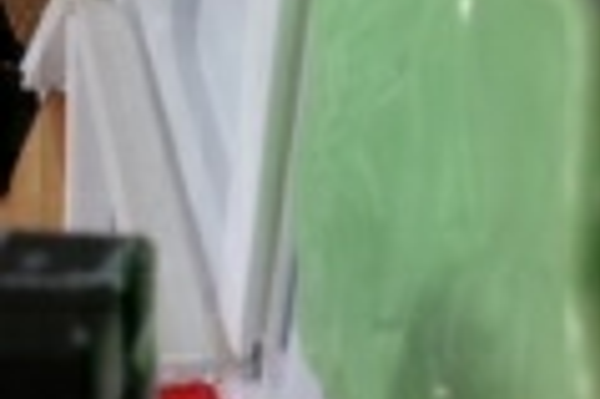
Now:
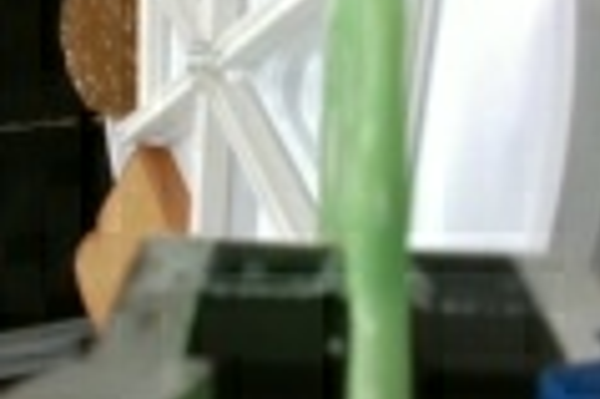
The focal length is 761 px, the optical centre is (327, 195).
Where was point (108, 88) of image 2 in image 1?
[35, 14]
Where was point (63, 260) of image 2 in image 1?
hidden
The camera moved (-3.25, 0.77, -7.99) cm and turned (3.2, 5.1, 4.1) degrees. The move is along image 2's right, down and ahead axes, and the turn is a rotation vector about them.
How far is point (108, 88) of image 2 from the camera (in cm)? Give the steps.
Match in image 1: (35, 14)
Lens distortion: small
Without the rotation = (35, 14) rotated by (-3.2, -5.1, -4.1) degrees = (-53, 76)
Shift in x = -53 - 108 = -161 px
Pixels from centre = -53 - 327 = -380 px
Depth = (focal length * move right - pixels from centre * move ahead) / shift = (761 * (-3.25) - (-380) * (-7.99)) / (-161) = (-2473.25 - 3036.2) / (-161) = -5509.45 / (-161) = 34.2 cm
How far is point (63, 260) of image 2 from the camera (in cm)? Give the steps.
Match in image 1: hidden, so can't triangulate
Estimated depth ~ 72.9 cm
